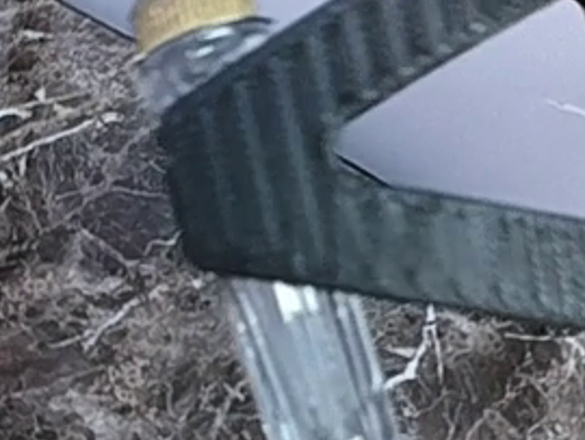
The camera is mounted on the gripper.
Can you tell me which is farther away, the point at (373, 198) or the point at (83, 341)?
=> The point at (83, 341).
For this image, is the camera closer to the point at (176, 397) or not, when compared with the point at (391, 363)?
=> Yep.
Seen from the camera, which is farther off, the point at (248, 432) or the point at (508, 163)?
=> The point at (508, 163).
